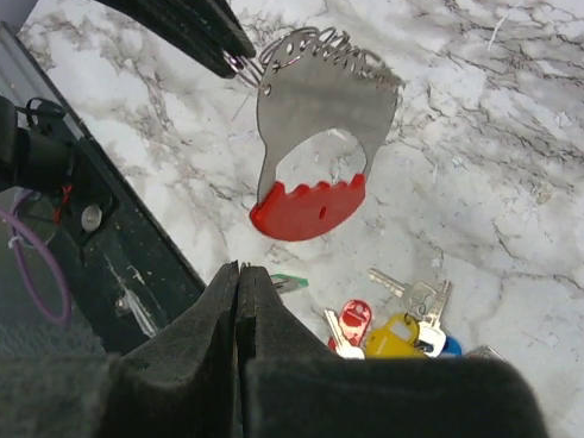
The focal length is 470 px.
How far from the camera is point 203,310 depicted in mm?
101

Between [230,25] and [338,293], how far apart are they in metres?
0.251

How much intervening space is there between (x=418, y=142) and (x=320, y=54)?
18.8 cm

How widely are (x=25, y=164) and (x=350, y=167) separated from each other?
1.078ft

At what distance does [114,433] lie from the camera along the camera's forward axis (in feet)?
0.101

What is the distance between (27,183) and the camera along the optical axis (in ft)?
1.564

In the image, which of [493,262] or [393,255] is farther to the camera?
[393,255]

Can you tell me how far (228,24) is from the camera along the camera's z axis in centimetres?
14.7

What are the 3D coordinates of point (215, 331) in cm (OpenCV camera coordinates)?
(-1.5, 2.1, 8.9)

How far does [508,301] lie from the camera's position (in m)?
0.310

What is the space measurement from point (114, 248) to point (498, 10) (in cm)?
39.9

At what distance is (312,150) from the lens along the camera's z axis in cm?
39.0

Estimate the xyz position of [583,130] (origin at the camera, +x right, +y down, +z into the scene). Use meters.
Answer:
(0.185, -0.056, 0.306)

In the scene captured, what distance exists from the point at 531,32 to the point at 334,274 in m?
0.219

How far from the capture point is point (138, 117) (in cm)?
48.8

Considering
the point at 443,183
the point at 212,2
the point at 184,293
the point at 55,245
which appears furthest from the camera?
the point at 55,245

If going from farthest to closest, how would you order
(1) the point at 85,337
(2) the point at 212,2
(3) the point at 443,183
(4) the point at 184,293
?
(1) the point at 85,337 > (4) the point at 184,293 > (3) the point at 443,183 > (2) the point at 212,2

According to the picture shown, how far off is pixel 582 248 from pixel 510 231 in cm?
4.1

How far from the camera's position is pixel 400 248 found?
346 millimetres

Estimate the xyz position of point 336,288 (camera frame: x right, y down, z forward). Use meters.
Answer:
(0.033, 0.053, 0.363)

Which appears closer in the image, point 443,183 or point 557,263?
point 557,263

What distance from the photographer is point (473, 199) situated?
0.329 meters

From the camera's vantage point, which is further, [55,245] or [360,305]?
[55,245]
